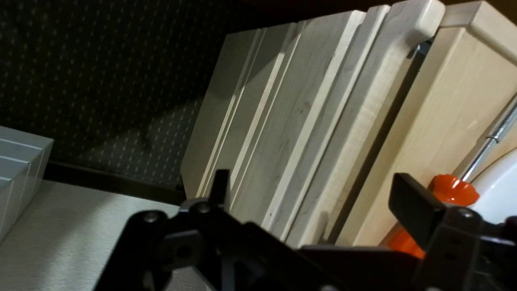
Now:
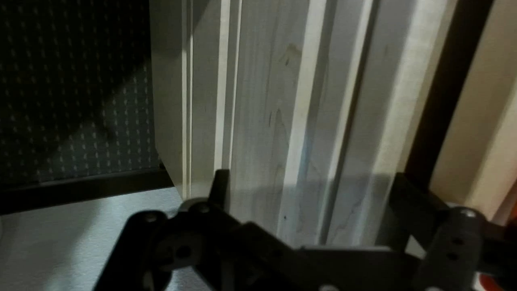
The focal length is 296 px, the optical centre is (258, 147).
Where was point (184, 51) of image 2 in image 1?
[234, 95]
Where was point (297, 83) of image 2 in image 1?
[303, 124]
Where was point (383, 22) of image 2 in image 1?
[353, 97]
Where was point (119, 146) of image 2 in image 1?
[150, 158]
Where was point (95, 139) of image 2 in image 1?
[135, 145]
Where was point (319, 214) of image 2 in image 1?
[293, 208]
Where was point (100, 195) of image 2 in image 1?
[119, 191]
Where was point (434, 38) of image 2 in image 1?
[377, 112]
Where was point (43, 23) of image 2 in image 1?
[136, 48]
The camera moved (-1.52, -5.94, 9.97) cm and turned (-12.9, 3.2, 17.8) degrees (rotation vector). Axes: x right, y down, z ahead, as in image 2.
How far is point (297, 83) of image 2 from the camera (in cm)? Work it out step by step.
Same point in image 1: (303, 124)
Lens distortion: small
With the camera's turn undone = (303, 124) rotated by (12.9, -3.2, -17.8) degrees = (268, 45)
Shift in y = 45 - 83 = -38 px
Pixels from centre = 45 - 147 = -102 px
Depth = (focal length × move down - pixels from centre × move ahead) / shift = (296 × (-5.94) - (-102) × 9.97) / (-38) = (-1758.24 - (-1016.94)) / (-38) = -741.3 / (-38) = 19.5 cm
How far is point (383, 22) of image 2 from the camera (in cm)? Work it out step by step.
Same point in image 1: (353, 97)
Lens distortion: small
With the camera's turn undone = (353, 97) rotated by (12.9, -3.2, -17.8) degrees = (310, 0)
Shift in x = 310 - 383 = -73 px
Pixels from centre = 310 - 258 = 52 px
Depth = (focal length × move right - pixels from centre × move ahead) / shift = (296 × (-1.52) - 52 × 9.97) / (-73) = (-449.92 - 518.44) / (-73) = -968.36 / (-73) = 13.3 cm
